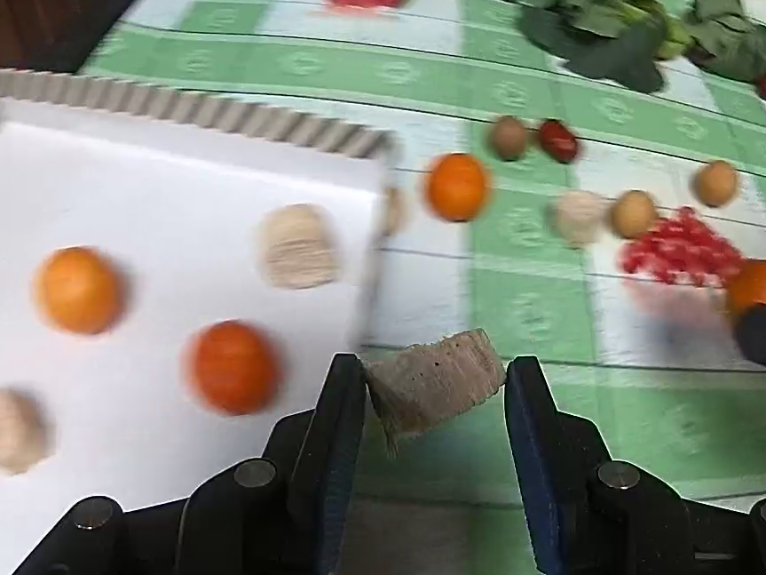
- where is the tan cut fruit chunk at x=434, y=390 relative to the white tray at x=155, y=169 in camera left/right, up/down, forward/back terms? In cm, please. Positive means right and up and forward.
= [13.3, -6.8, -12.0]
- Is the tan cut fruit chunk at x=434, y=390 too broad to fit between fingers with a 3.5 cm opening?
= no
